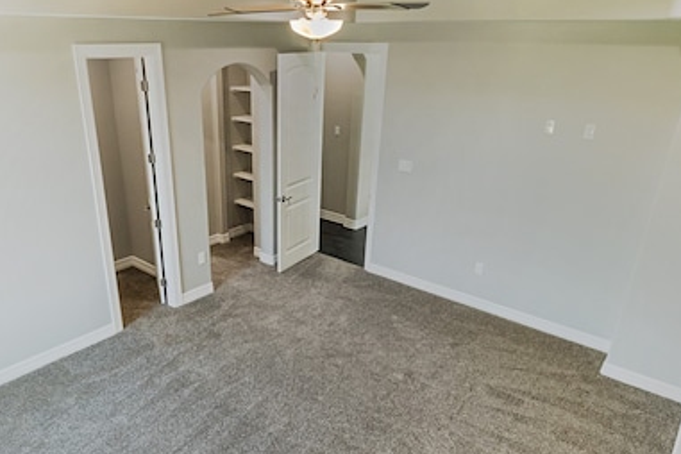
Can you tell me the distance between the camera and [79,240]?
12.8 ft

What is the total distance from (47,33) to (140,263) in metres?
2.81

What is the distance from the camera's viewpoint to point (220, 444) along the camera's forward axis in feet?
10.4

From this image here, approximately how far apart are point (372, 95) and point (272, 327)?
3.32 m

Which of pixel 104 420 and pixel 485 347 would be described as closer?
pixel 104 420

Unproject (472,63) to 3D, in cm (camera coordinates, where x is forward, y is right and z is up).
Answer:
(467, 108, 135)

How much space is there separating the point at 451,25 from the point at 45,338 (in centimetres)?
421

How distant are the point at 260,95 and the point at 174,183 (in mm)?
1409

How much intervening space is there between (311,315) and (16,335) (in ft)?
8.14

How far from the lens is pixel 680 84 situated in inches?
154

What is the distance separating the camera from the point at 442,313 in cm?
501

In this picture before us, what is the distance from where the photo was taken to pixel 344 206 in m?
7.16

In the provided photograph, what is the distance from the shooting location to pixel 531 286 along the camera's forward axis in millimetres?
4793

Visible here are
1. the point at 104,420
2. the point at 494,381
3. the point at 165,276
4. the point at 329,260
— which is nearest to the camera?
the point at 104,420

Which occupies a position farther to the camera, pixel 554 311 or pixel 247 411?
pixel 554 311

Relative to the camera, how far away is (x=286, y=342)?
14.4 feet

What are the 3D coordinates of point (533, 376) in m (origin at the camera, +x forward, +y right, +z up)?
(4.16, 1.47, -1.17)

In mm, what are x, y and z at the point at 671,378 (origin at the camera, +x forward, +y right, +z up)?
(4004, 2359, -1109)

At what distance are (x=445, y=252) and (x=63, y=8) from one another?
3.77 metres

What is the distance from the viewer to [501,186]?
4.75 metres

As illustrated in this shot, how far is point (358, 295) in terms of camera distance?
526 cm

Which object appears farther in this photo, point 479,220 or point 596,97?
point 479,220

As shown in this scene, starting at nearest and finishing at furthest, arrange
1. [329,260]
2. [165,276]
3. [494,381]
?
[494,381] → [165,276] → [329,260]
